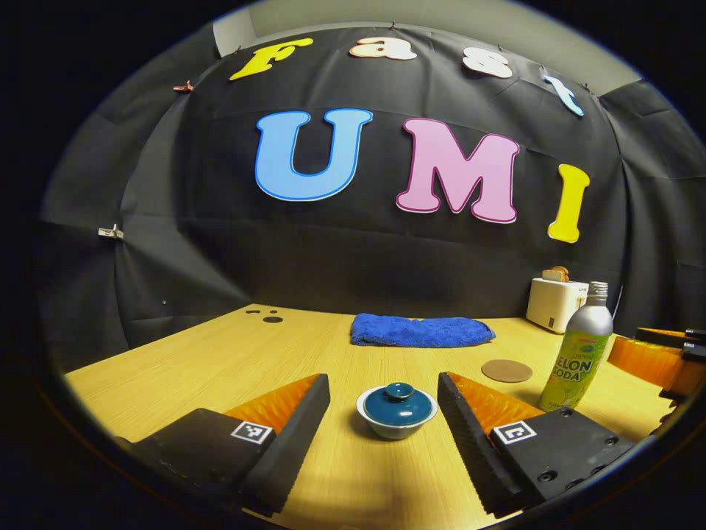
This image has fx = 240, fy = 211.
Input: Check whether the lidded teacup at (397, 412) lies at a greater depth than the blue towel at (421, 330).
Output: Nope
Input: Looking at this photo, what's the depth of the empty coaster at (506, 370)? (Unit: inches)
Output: 12.0 in
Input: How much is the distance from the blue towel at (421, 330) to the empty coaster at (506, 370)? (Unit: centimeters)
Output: 22.9 cm
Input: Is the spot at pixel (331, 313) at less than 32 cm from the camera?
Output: Nope
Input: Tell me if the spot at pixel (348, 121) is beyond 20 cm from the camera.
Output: Yep
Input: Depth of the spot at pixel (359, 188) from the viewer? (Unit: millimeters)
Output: 595 mm
